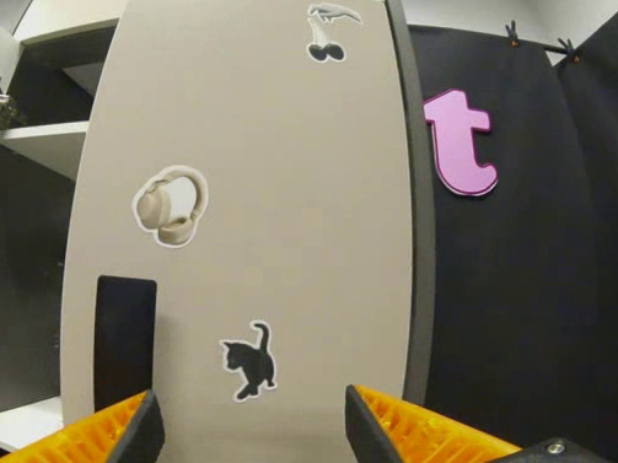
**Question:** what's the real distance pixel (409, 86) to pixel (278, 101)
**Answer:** 12.6 centimeters.

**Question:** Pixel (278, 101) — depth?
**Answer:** 28.2 centimeters.

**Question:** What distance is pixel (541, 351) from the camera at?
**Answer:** 70.5 centimeters.

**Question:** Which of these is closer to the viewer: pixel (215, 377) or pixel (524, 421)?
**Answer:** Pixel (215, 377).

